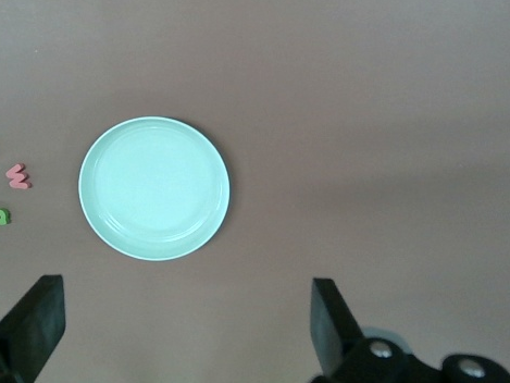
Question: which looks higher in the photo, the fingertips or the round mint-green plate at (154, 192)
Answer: the round mint-green plate at (154, 192)

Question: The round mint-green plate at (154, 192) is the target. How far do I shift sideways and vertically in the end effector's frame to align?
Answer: 73 millimetres to the left, 67 millimetres down

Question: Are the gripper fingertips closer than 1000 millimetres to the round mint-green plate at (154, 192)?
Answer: yes

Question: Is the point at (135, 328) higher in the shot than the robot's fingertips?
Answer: no

